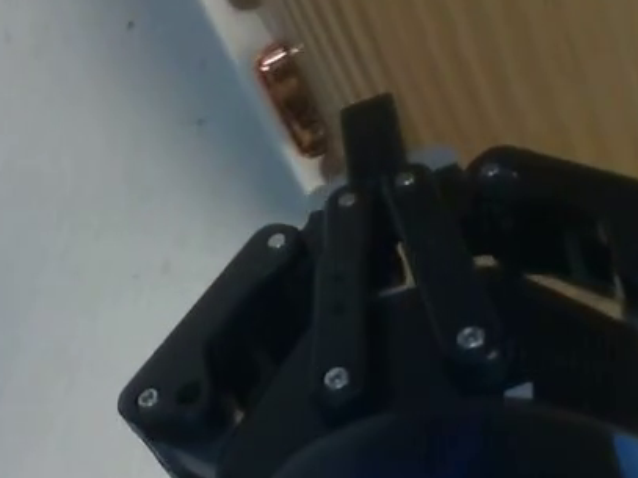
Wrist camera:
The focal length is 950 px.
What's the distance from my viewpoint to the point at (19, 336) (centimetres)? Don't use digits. fifty-two centimetres
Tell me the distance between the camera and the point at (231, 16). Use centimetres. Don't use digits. thirty-two centimetres
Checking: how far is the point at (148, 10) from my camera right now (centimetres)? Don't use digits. forty-five centimetres
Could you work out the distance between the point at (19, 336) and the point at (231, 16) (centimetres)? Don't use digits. twenty-seven centimetres
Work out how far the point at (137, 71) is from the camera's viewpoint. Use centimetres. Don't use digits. forty-six centimetres
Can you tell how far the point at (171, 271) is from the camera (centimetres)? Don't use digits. fifty-two centimetres
